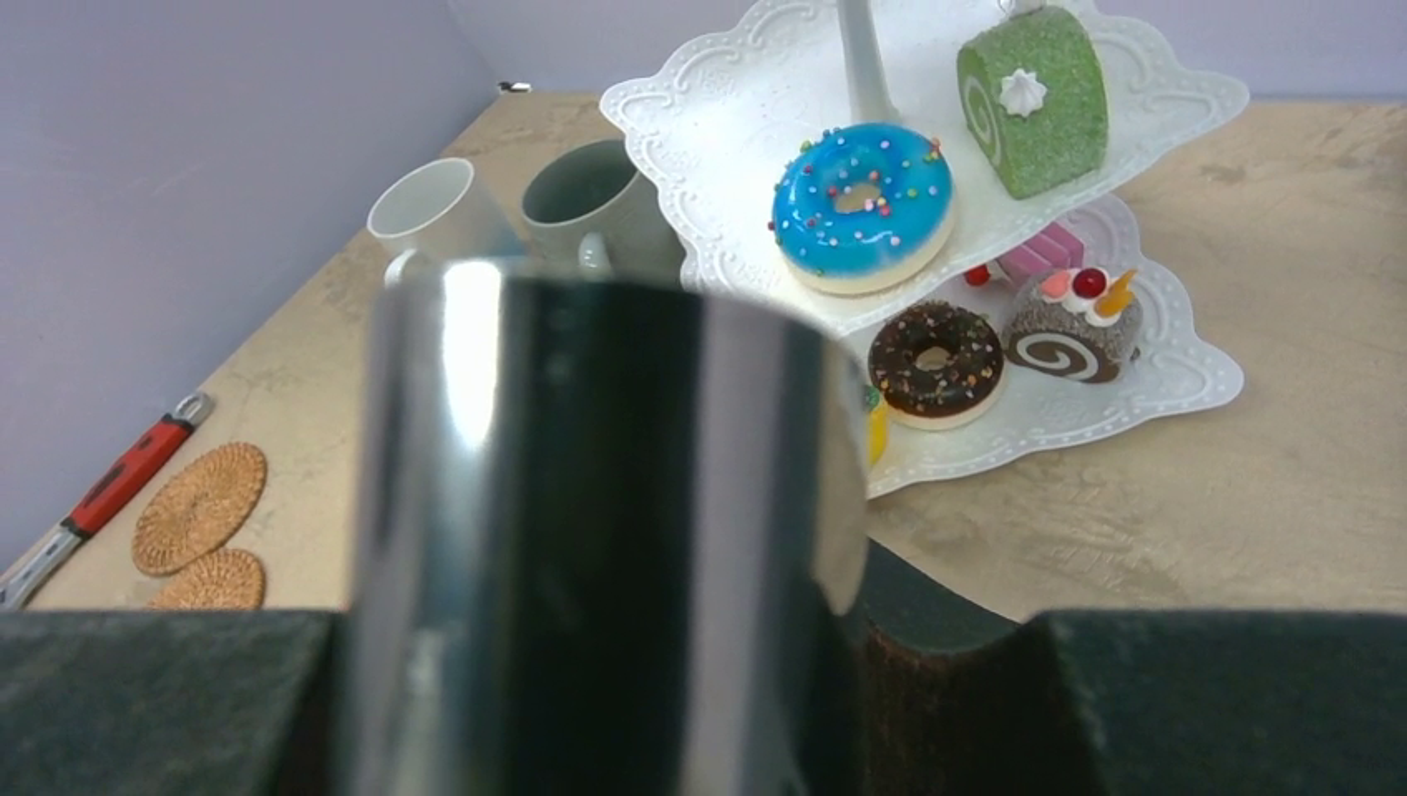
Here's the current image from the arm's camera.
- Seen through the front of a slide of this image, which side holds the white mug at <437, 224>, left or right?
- Left
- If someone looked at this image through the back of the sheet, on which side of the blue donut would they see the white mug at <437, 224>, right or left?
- Right
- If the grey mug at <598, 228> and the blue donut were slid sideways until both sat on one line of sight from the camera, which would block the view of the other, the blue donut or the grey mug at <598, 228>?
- The blue donut
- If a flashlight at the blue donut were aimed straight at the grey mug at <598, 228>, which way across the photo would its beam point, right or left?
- Left
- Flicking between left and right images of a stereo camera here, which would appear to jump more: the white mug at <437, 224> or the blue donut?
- The blue donut
